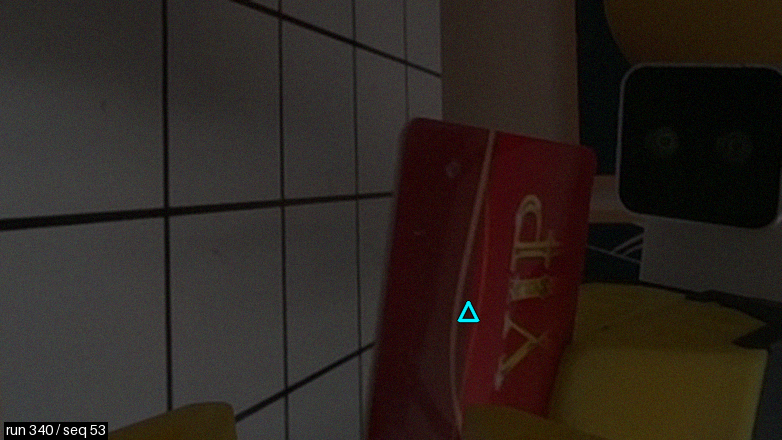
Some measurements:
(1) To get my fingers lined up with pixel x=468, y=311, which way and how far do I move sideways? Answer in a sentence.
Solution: The lateral move that lines the hand up with pixel x=468, y=311 is 0.6 inches to the right.
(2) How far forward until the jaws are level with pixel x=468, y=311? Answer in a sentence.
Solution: In the gripper's forward direction, the gap from the tips to pixel x=468, y=311 measures 0.6 inches.
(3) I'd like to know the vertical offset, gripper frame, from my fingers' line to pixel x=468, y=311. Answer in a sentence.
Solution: Measured in the wrist cam image, pixel x=468, y=311's vertical distance from the end effector's aim line is 0.3 inches up.
